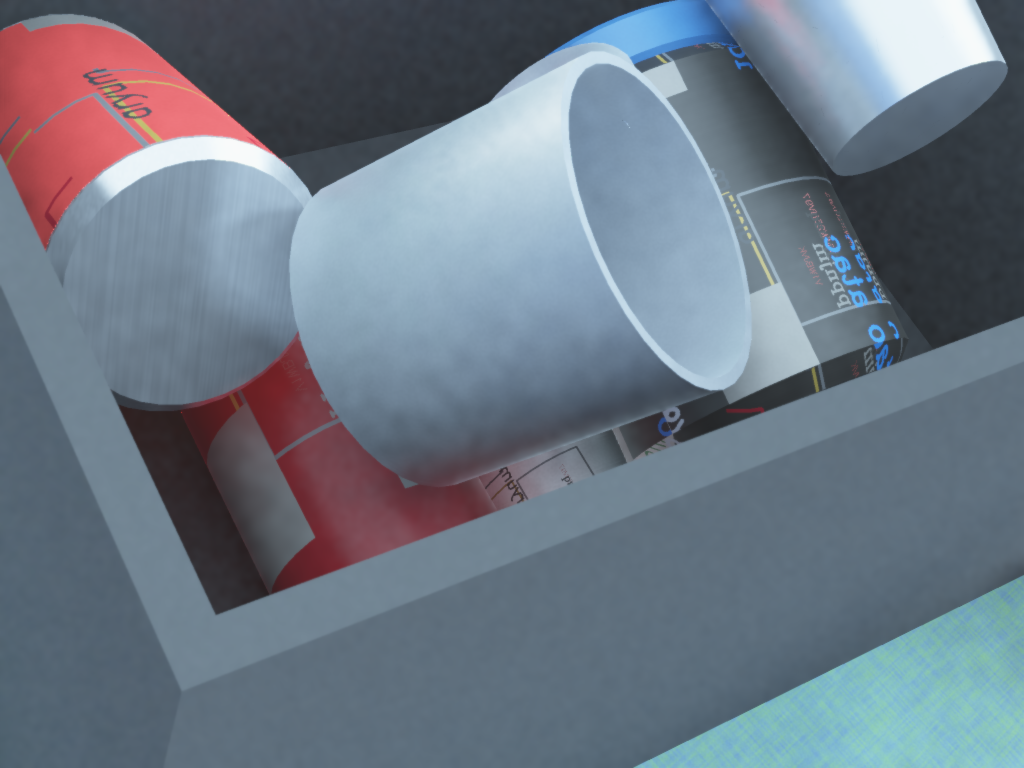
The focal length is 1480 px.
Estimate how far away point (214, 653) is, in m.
0.199
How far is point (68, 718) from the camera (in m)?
0.279
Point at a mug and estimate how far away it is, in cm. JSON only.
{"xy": [512, 281], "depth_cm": 32.0}
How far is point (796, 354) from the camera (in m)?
0.390
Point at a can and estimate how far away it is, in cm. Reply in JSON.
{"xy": [149, 211], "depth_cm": 34.6}
